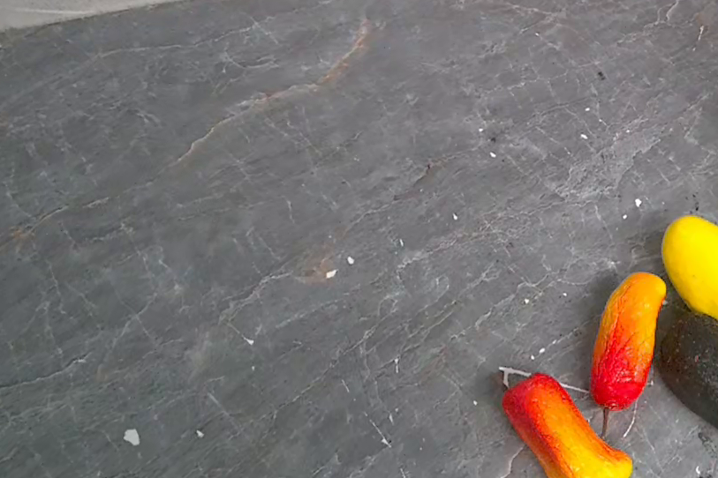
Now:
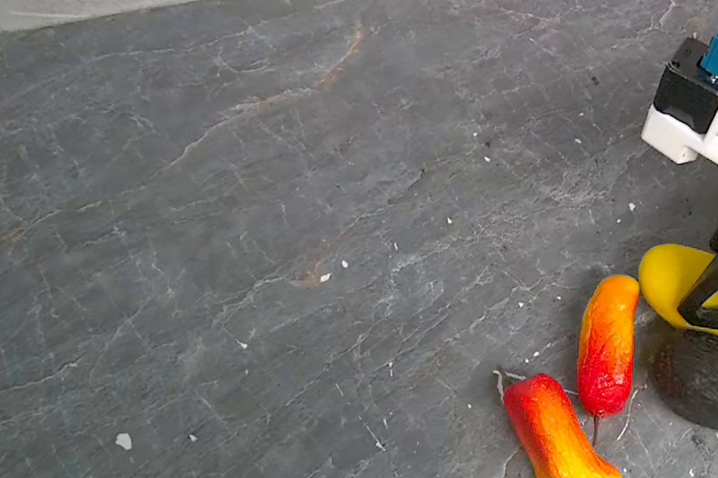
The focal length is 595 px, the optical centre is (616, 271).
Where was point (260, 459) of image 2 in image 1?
[267, 455]
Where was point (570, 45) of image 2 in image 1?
[576, 40]
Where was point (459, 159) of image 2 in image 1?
[465, 154]
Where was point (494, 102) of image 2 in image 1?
[499, 98]
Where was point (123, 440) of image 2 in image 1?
[131, 436]
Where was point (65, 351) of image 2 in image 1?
[73, 347]
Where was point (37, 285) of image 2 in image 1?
[45, 281]
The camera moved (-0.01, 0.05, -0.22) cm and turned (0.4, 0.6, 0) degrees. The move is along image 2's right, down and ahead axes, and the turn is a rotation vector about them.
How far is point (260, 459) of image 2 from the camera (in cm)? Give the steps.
In image 1: (267, 455)
Lens distortion: small, but non-square pixels can throw off triangulation
Estimated depth ~ 32.8 cm
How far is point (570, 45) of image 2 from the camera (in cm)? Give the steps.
In image 1: (576, 40)
Lens distortion: small, but non-square pixels can throw off triangulation
Estimated depth ~ 51.4 cm
